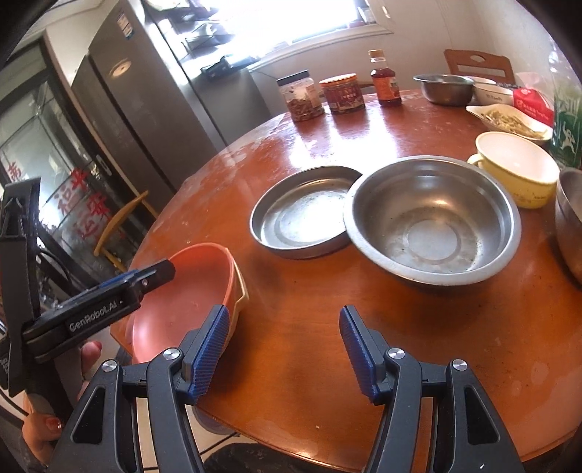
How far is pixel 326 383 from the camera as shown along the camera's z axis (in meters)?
0.125

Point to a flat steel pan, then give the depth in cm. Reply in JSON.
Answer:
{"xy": [305, 215], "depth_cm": 25.7}

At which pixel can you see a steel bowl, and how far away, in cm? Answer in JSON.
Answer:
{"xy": [434, 223], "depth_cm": 17.9}

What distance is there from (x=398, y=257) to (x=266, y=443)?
17.3cm

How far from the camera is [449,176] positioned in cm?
17.1

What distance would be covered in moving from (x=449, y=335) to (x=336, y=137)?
1.260ft

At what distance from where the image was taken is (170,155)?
1.029 meters

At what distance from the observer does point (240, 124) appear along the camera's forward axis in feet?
3.559

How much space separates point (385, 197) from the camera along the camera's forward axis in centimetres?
19.6

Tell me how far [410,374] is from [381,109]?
55.4 centimetres

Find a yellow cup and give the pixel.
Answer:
[514, 164]

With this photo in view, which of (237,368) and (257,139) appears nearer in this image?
(237,368)

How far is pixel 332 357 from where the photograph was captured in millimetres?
137

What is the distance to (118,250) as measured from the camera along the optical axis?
1.373 m

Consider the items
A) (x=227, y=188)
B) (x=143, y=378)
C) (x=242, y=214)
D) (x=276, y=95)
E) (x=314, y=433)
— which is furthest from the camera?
(x=276, y=95)

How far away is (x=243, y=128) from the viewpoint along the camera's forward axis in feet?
3.632

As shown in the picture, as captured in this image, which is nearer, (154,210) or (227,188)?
(227,188)

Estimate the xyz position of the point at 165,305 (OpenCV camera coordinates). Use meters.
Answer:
(-0.136, 0.073, 0.210)

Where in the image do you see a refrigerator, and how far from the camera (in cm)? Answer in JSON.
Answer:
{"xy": [144, 109], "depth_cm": 82.2}

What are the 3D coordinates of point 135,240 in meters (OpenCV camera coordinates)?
(-1.246, 0.016, 1.508)

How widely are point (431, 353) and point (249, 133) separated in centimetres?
75.5
